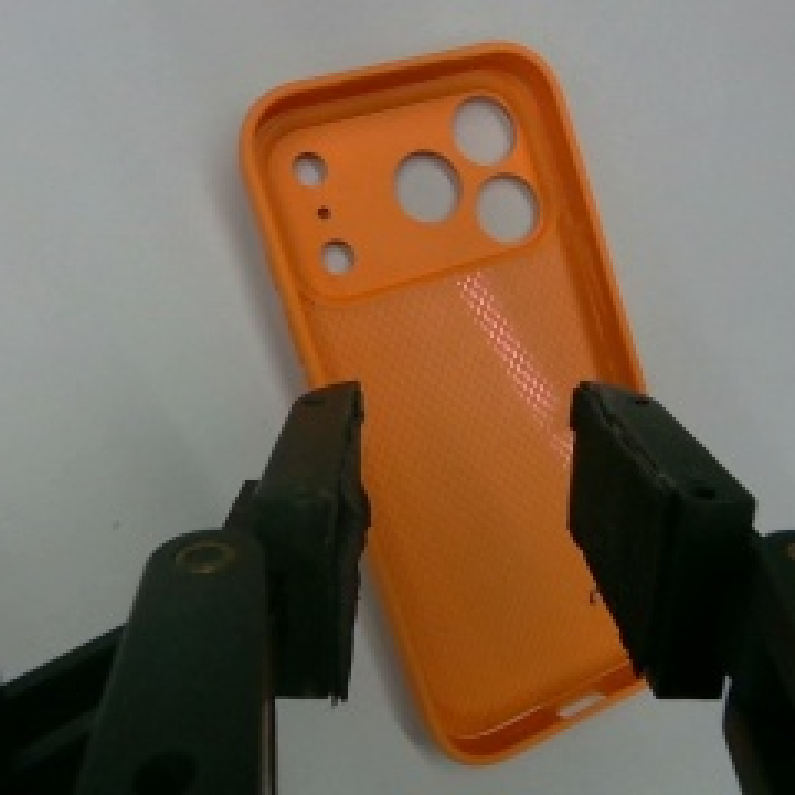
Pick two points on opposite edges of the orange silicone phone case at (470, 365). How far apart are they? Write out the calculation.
Physical size ≈ 15.6 cm
Opposite edges: (382, 68), (575, 719)
Size in pixels = √((575 - 382)² + (719 - 68)²) = 679 px
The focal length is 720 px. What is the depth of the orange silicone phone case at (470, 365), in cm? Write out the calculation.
Depth = focal length · physical size / size in pixels = 720 · 15.6 / 679 = 16.5 cm
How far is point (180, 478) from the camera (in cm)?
15.2
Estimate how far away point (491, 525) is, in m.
0.169
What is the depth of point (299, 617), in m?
0.073
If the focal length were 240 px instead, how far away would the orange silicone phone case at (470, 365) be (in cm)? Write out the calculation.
Depth = focal length · physical size / size in pixels = 240 · 15.6 / 679 = 5.5 cm
